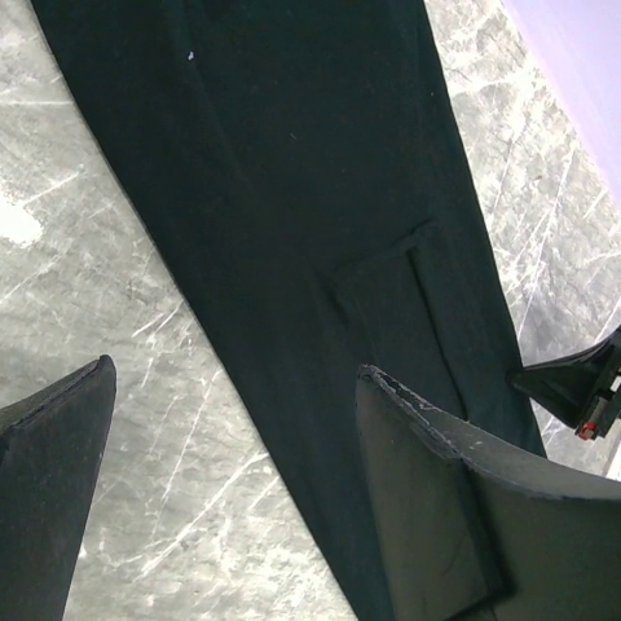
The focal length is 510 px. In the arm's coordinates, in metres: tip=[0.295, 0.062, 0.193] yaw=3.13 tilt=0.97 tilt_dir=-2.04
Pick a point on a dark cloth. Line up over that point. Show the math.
Dark cloth: pixel (277, 139)
Where the gripper would land: (82, 329)
Gap right in the image ≈ 0.131 m
Gap up in the image ≈ 0.131 m
Image right, in the arm's axes = (cos(yaw), sin(yaw)) = (cos(3.13), sin(3.13)) = (-1.000, 0.012)
Image up, in the arm's axes = (-sin(yaw), cos(yaw)) = (-0.012, -1.000)
Move = gap right · image right + gap up · image up = 0.131 · (-1.000, 0.012) + 0.131 · (-0.012, -1.000) = (-0.133, -0.129) m
New position = tip + move = (0.295, 0.062) + (-0.133, -0.129) = (0.162, -0.067) m
Length of the move = √((-0.133)² + (-0.129)²) = 0.185 m
Lined up to begin with (within 0.02 m)? 0.185 ≥ 0.02, so no
